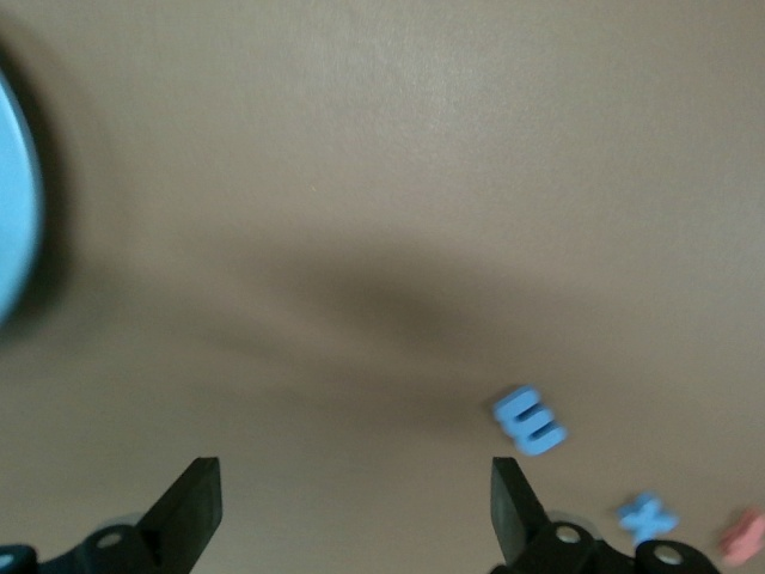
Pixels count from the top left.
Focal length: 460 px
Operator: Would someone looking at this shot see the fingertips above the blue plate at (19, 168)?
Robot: no
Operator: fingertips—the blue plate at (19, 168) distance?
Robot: about 8.1 inches
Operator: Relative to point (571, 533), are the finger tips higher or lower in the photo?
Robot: higher
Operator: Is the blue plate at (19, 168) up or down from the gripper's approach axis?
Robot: up
